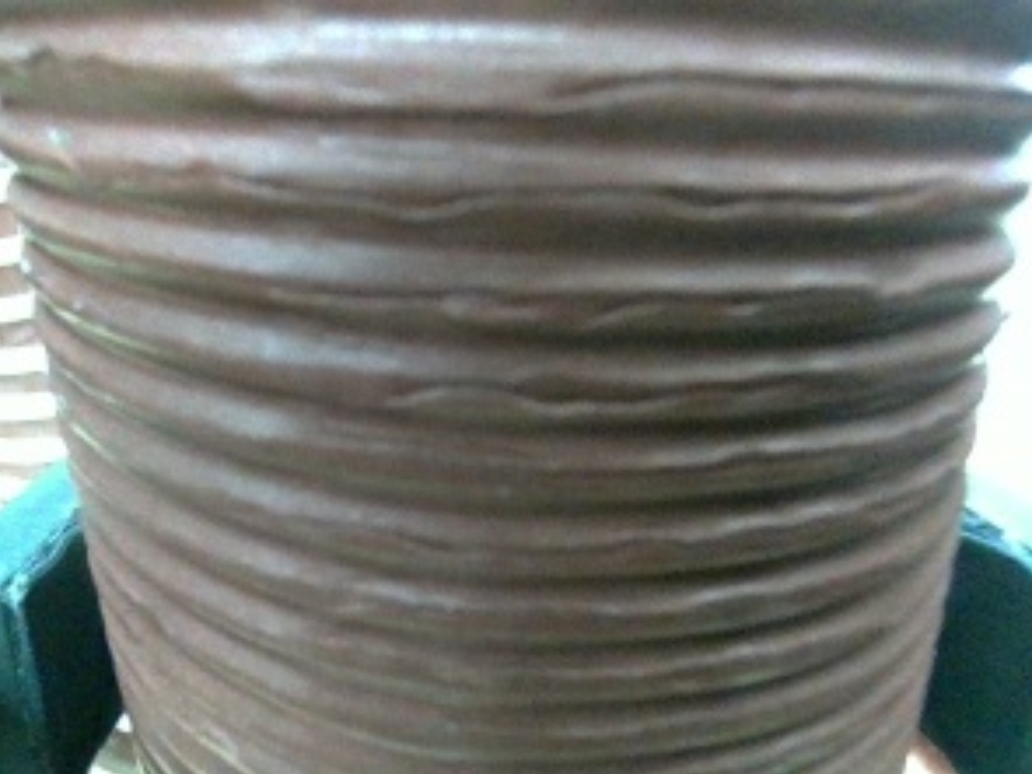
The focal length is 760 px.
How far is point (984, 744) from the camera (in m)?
0.073
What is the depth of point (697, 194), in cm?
3.9
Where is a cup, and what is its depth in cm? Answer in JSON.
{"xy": [516, 436], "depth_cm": 4.2}
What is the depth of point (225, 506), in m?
0.047
